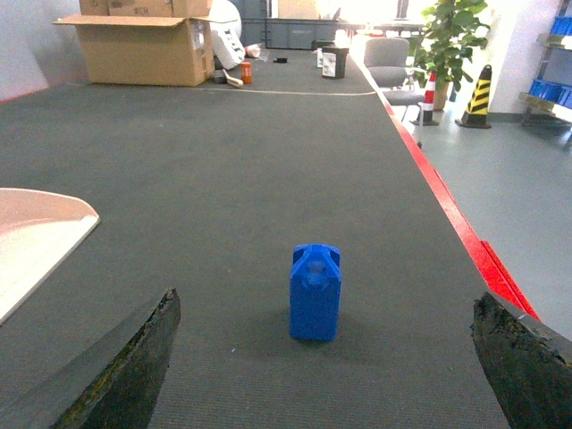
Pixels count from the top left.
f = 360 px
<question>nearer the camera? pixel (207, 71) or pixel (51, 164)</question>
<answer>pixel (51, 164)</answer>
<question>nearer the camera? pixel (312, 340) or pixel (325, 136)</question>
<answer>pixel (312, 340)</answer>
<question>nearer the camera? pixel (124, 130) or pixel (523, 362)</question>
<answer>pixel (523, 362)</answer>
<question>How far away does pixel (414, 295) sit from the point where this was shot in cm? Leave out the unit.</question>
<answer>41.3</answer>
